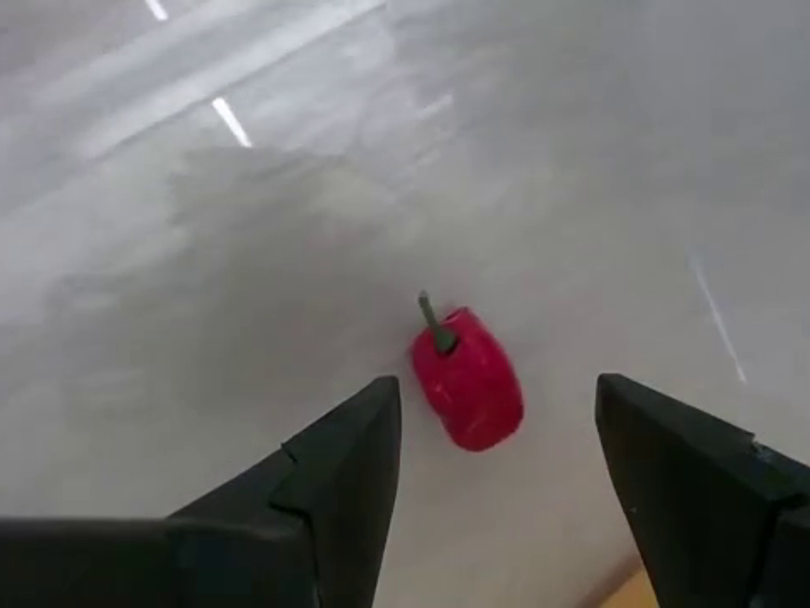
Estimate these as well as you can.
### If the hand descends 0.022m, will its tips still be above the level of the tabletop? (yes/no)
Yes

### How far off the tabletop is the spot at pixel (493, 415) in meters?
0.019m

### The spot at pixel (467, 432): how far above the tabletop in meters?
0.017m

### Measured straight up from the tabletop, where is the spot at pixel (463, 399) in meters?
0.019m

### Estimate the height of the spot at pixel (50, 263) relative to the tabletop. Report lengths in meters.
0.000m

